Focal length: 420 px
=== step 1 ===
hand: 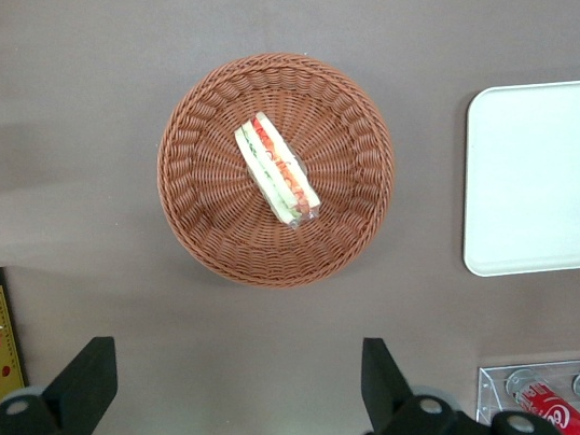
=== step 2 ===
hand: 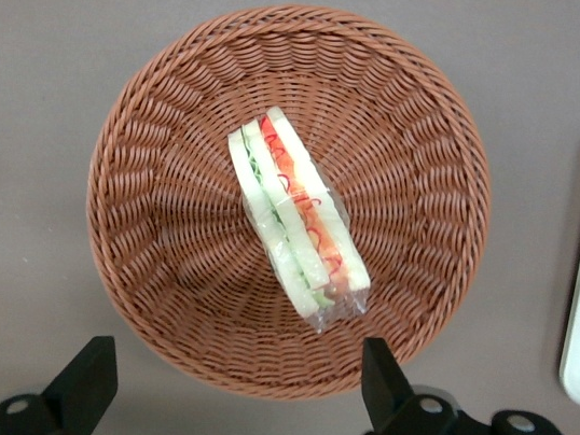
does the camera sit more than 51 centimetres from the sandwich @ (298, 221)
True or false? false
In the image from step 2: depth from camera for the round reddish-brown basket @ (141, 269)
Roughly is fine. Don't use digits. thirty-three centimetres
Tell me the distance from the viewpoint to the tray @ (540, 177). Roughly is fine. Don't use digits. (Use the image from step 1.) fifty-nine centimetres
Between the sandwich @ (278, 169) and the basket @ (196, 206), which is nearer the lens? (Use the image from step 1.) the sandwich
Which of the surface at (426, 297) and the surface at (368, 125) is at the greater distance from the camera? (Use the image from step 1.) the surface at (426, 297)
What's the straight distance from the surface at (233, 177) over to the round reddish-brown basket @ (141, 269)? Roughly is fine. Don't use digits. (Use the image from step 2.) ten centimetres
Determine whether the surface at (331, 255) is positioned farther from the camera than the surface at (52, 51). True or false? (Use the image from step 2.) false
